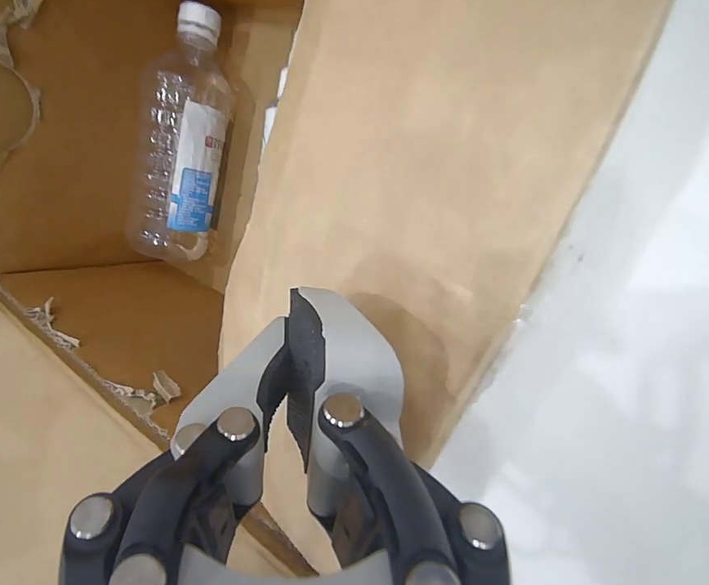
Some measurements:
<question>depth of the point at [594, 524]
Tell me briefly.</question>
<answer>Roughly 238 millimetres.</answer>
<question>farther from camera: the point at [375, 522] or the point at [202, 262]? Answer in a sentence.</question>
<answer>The point at [202, 262] is farther.</answer>
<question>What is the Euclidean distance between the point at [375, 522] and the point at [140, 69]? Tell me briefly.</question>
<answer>329 millimetres</answer>
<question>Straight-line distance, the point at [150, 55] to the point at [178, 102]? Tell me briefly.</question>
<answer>47 millimetres</answer>
